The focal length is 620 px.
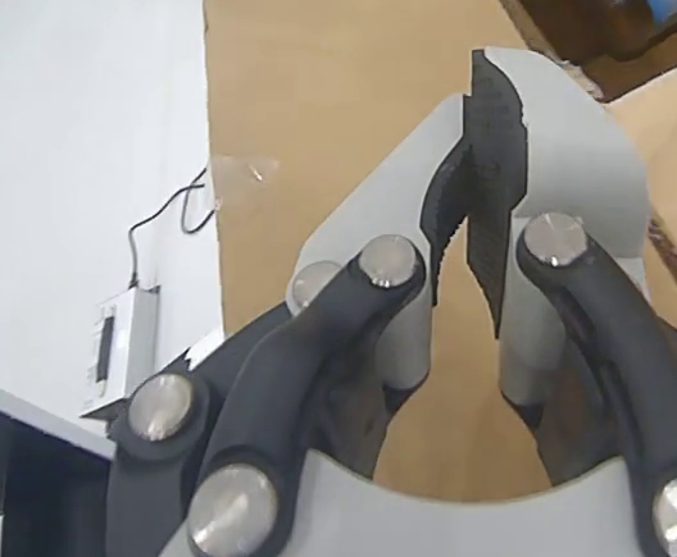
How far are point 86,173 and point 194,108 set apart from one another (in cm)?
40.1

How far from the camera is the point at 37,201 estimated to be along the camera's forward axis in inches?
78.79

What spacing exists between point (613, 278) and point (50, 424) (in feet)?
1.94

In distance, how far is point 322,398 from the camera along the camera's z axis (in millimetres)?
80

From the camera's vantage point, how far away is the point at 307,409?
7.6cm

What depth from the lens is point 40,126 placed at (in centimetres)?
217.2

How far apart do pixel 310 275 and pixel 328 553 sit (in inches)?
1.46

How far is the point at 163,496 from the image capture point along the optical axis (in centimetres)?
7.5

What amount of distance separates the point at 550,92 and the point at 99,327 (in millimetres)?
1525

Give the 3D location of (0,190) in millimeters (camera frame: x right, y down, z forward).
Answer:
(-1058, -288, 2154)

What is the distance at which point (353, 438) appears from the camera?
8.9 centimetres

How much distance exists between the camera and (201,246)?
149.2 cm

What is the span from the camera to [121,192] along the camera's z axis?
69.44 inches

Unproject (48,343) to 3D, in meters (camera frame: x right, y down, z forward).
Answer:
(-0.688, 0.138, 1.722)

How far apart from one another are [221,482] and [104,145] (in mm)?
1985

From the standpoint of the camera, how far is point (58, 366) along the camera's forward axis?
5.466 ft

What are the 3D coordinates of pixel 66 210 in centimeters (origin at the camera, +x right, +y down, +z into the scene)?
(-75.4, -19.8, 189.3)

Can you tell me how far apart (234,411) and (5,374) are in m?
1.89
